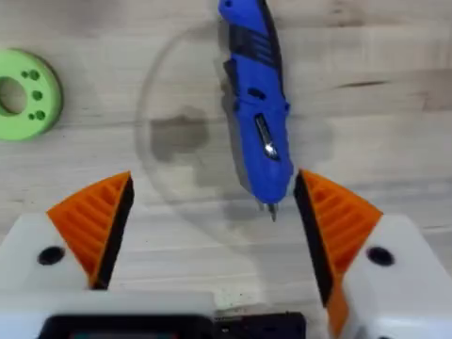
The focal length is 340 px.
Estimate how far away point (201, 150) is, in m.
0.372
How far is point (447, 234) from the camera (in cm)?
41.1
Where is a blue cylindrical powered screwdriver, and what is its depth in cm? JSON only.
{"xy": [257, 104], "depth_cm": 32.2}
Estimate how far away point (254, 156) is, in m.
0.335
